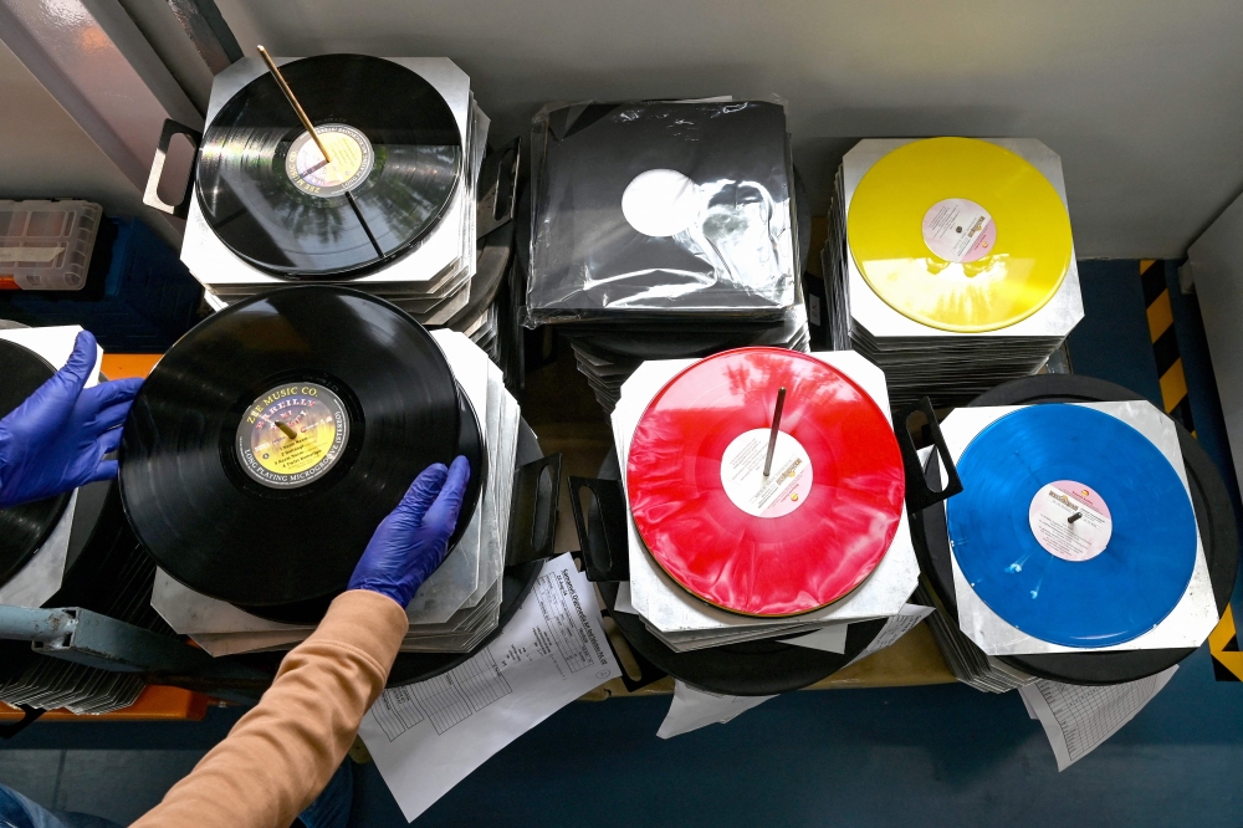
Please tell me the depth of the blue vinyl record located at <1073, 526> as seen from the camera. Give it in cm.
That's 105.1 centimetres.
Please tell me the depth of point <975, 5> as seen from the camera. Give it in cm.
That's 113.4 centimetres.
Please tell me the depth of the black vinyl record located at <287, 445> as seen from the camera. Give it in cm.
That's 92.2 centimetres.
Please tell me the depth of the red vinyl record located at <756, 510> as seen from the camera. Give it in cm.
That's 93.4 centimetres.
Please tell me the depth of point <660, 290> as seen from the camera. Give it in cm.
That's 105.7 centimetres.
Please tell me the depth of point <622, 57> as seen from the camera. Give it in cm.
That's 120.7 centimetres.
